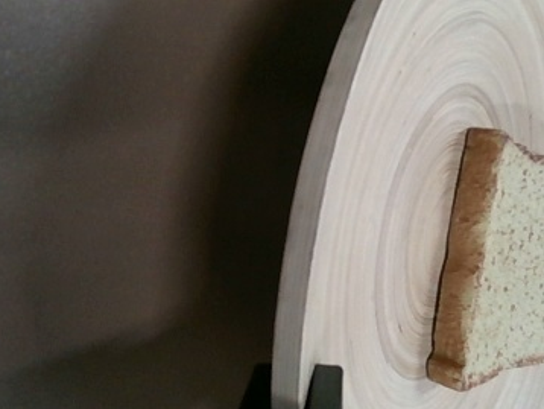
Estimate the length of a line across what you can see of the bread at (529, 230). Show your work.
Actual size ≈ 10.2 cm
Endpoints: (507, 367), (541, 157)
Apparent size = √((541 − 507)² + (367 − 157)²) = 213 px
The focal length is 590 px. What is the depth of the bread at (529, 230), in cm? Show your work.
Distance = focal length × actual size ÷ apparent size = 590 × 10.2 ÷ 213 = 28.3 cm
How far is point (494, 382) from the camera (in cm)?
30.7
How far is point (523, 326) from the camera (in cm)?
28.9
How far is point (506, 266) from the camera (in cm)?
27.0
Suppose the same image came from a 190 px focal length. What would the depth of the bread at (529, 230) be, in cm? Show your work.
Distance = focal length × actual size ÷ apparent size = 190 × 10.2 ÷ 213 = 9.1 cm
